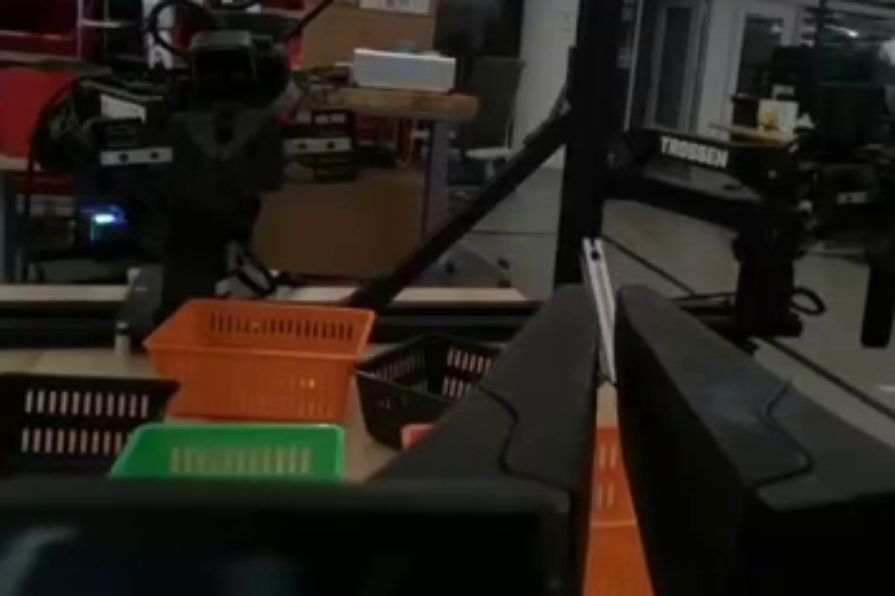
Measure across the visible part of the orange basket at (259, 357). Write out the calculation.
Real size: about 14.9 cm
Edges: (149, 355), (353, 367)
Size in the image = sqrt((353 - 149)^2 + (367 - 355)^2) = 204 px
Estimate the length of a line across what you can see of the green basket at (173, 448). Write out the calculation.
Real size: about 11.9 cm
Edges: (125, 449), (343, 453)
Size in the image = sqrt((343 - 125)^2 + (453 - 449)^2) = 218 px
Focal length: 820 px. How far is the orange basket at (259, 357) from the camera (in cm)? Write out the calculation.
Depth = focal length * real size / size in the image = 820 * 14.9 / 204 = 59.9 cm
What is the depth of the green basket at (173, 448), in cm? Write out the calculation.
Depth = focal length * real size / size in the image = 820 * 11.9 / 218 = 44.8 cm
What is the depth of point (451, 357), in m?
0.694
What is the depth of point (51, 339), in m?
0.715
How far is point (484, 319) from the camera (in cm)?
85.5
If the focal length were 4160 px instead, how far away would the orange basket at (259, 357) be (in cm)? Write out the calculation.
Depth = focal length * real size / size in the image = 4160 * 14.9 / 204 = 303.8 cm
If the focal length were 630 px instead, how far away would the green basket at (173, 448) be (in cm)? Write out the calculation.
Depth = focal length * real size / size in the image = 630 * 11.9 / 218 = 34.4 cm
